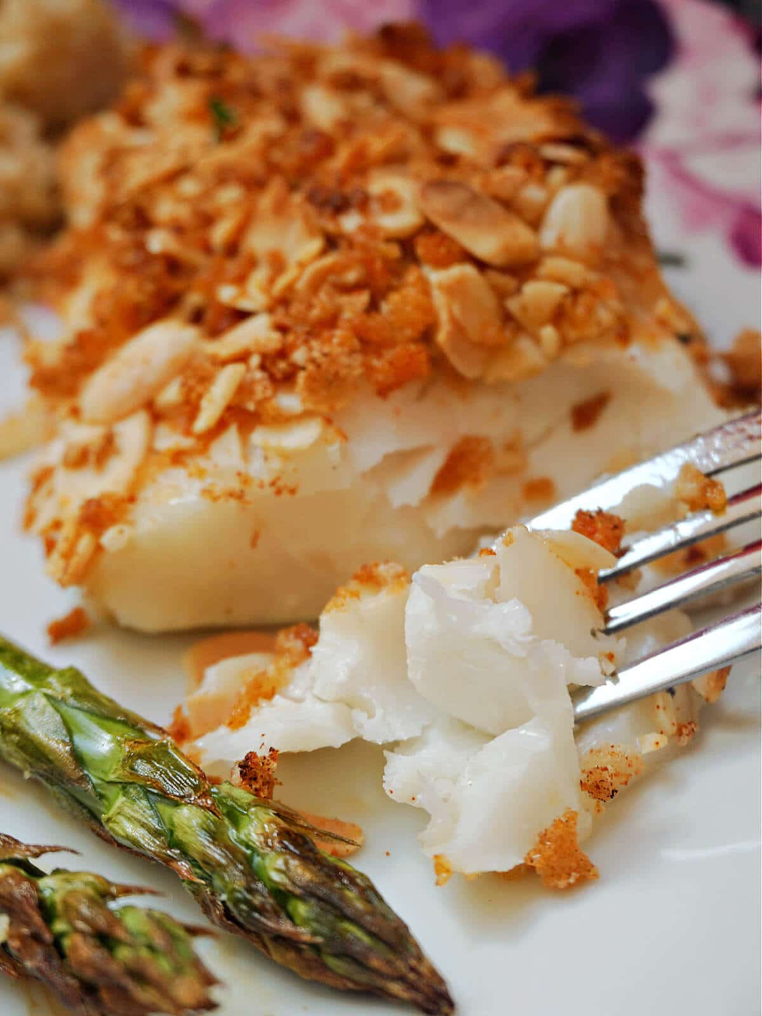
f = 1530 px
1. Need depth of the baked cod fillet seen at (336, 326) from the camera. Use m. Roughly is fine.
0.17 meters
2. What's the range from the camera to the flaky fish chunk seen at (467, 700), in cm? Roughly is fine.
15 centimeters
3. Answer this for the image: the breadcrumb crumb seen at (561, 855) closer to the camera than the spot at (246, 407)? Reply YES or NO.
YES
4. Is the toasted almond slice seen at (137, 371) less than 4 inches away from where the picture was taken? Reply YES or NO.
NO
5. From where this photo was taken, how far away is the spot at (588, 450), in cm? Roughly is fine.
18 centimeters
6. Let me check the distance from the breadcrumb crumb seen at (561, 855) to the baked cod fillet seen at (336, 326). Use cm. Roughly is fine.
7 centimeters
